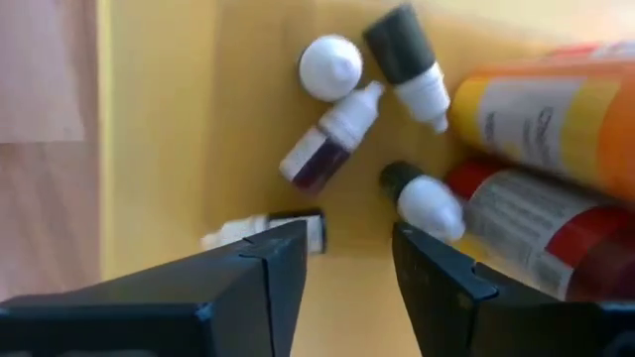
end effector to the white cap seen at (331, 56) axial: 1.8 cm
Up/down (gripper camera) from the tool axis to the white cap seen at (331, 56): Up
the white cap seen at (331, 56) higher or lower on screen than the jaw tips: Higher
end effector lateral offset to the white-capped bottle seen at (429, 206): 2.5 cm to the right
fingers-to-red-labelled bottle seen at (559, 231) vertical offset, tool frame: 1.1 cm up
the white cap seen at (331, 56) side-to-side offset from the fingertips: 0.8 cm to the left
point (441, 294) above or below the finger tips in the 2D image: Below
